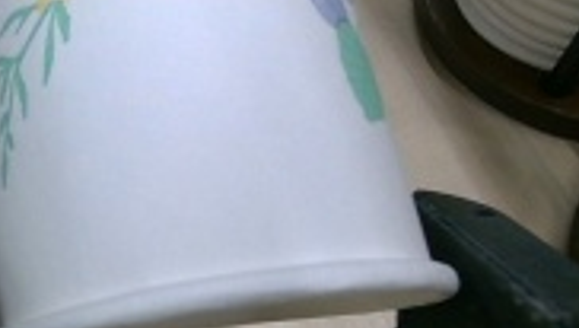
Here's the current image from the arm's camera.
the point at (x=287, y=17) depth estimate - 6.9 cm.
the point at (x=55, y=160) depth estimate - 5.9 cm.
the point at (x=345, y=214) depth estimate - 6.5 cm.
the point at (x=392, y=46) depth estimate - 23.3 cm.
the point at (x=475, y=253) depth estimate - 8.1 cm.
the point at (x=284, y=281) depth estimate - 5.9 cm.
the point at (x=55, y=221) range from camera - 5.8 cm.
